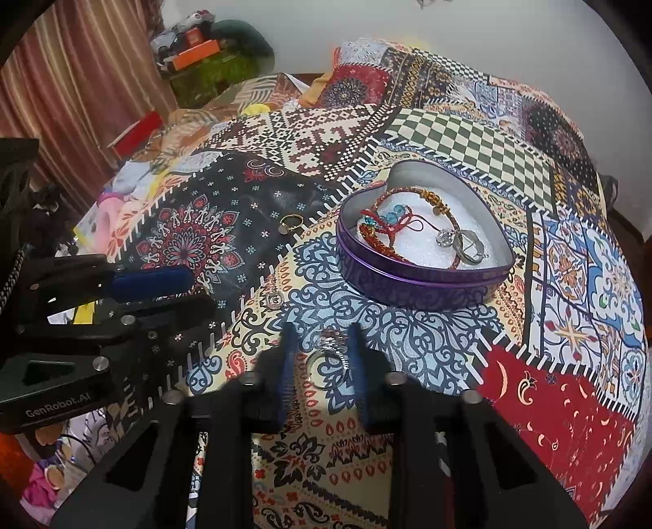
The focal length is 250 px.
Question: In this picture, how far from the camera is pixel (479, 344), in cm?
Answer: In this image, the depth of pixel (479, 344) is roughly 10.9 cm.

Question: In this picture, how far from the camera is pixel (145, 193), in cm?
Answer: In this image, the depth of pixel (145, 193) is roughly 53.6 cm.

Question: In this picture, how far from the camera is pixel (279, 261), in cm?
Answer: In this image, the depth of pixel (279, 261) is roughly 16.8 cm.

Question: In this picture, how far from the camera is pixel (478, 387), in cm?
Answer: In this image, the depth of pixel (478, 387) is roughly 9.5 cm.

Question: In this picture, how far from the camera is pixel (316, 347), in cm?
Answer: In this image, the depth of pixel (316, 347) is roughly 12.3 cm.

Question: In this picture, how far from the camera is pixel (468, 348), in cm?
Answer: In this image, the depth of pixel (468, 348) is roughly 10.8 cm.

